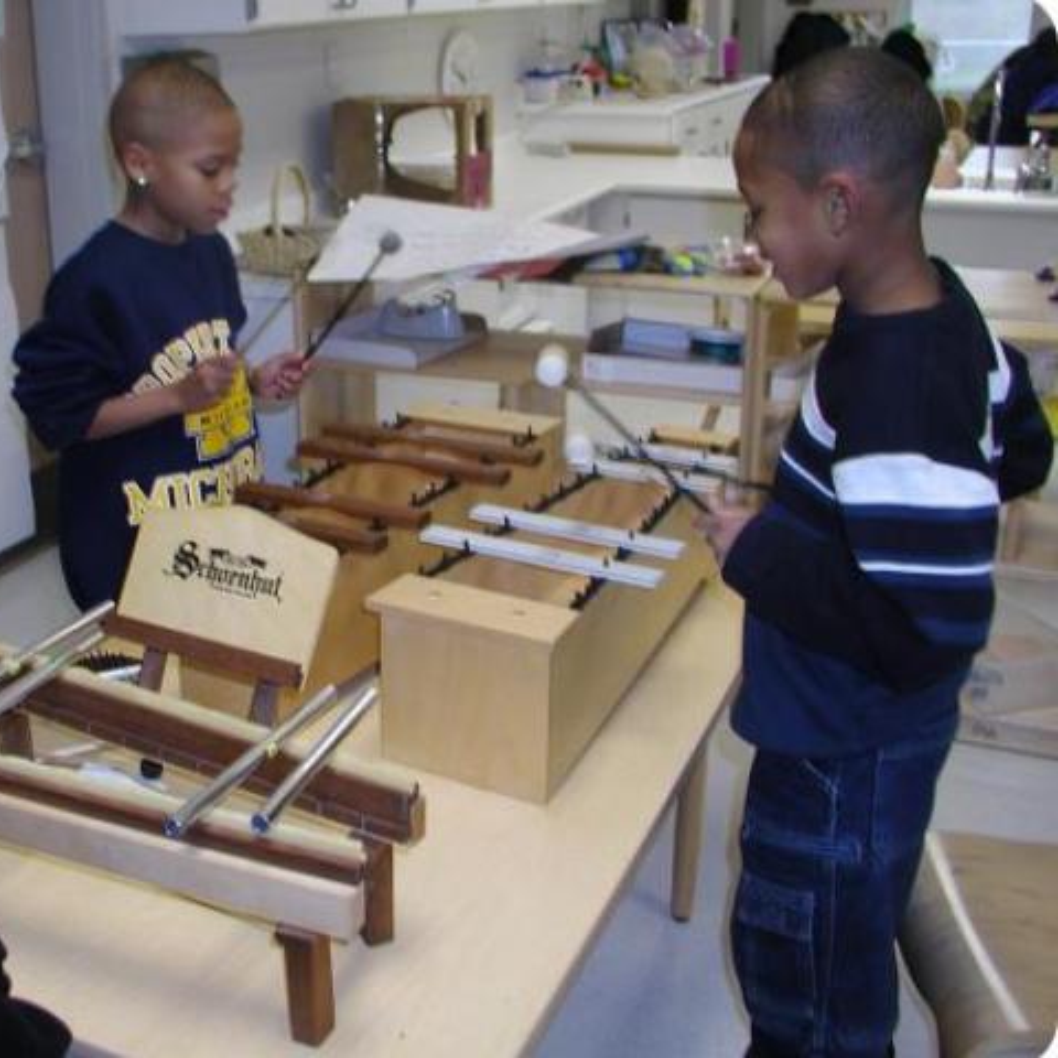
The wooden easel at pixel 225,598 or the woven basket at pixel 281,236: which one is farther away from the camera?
the woven basket
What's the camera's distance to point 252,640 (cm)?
219.3 centimetres
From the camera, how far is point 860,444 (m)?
1.994 metres
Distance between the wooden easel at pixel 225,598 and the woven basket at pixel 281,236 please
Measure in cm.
186.9 centimetres
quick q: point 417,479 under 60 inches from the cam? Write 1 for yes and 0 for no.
0
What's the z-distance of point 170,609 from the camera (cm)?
223.8 centimetres
